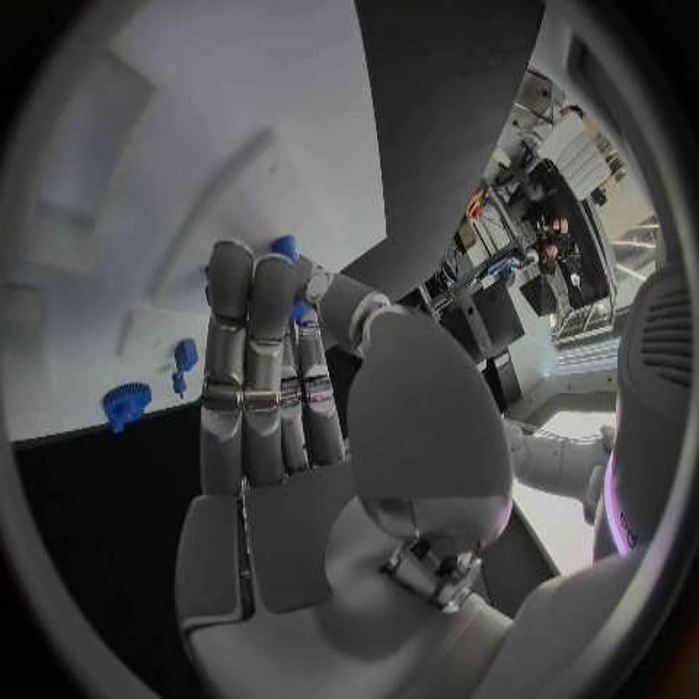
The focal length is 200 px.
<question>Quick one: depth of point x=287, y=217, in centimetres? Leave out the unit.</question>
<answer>11.0</answer>
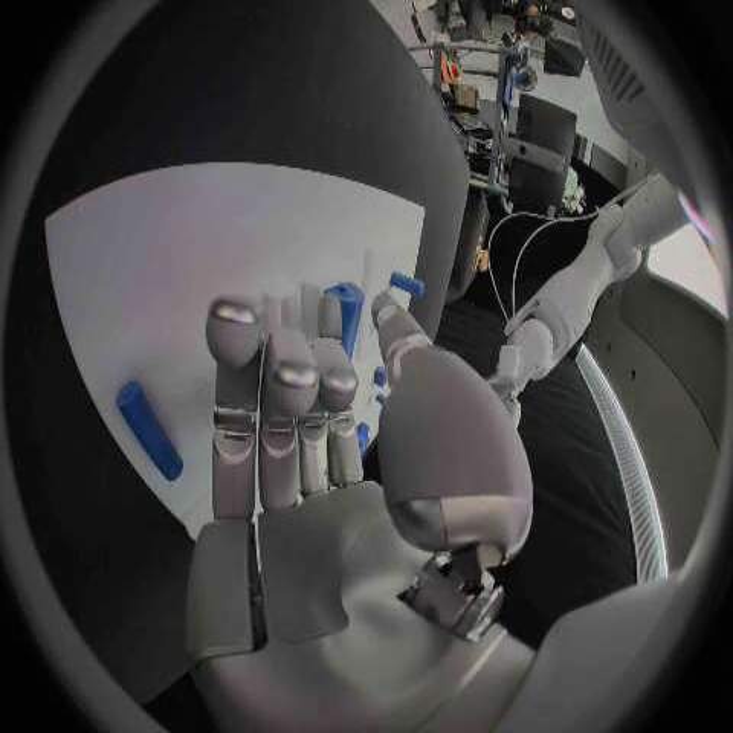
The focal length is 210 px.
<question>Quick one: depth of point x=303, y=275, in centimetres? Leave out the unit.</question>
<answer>14.2</answer>
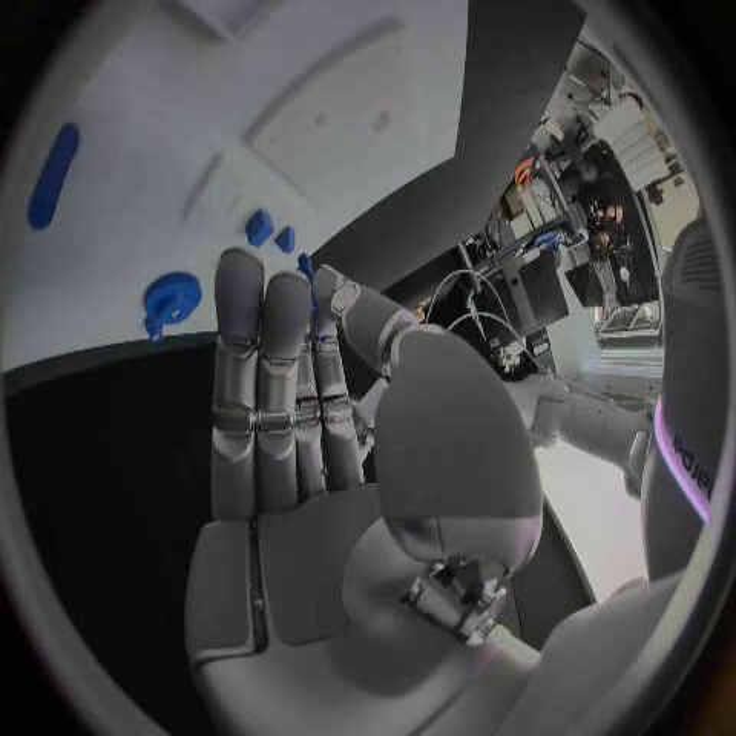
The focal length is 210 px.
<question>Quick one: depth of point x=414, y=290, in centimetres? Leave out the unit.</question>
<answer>127.9</answer>
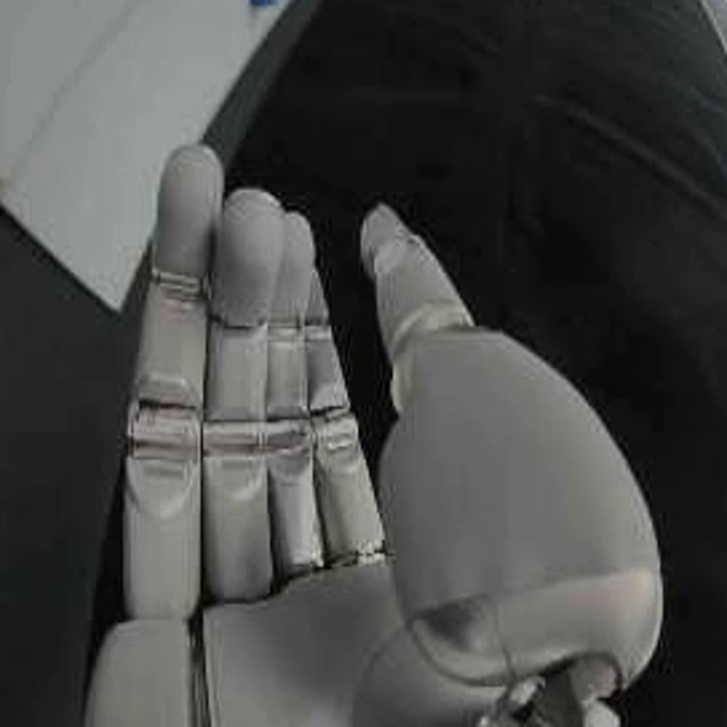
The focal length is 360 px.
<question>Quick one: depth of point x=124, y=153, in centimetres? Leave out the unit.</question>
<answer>18.2</answer>
